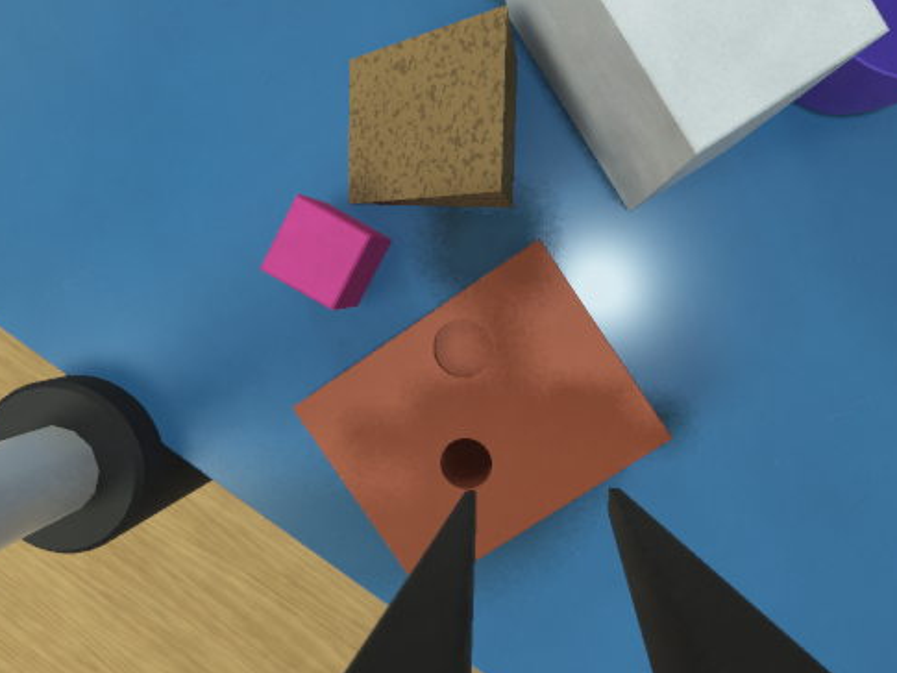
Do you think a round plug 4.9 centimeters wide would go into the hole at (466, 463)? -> No
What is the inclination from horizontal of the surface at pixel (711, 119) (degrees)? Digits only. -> 0
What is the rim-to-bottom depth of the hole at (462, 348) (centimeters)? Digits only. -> 0.4
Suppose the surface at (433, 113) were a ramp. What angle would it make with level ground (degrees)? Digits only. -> 38
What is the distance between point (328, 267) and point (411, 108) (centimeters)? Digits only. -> 7.9
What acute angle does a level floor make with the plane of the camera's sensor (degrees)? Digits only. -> 11
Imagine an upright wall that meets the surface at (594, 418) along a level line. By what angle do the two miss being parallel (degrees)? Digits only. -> 90
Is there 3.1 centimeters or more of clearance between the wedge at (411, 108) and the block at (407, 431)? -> No
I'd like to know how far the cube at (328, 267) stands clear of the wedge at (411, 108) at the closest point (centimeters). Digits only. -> 0.5
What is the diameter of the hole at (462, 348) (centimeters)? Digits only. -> 2.6
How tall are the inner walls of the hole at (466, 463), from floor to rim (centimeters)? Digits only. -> 2.9
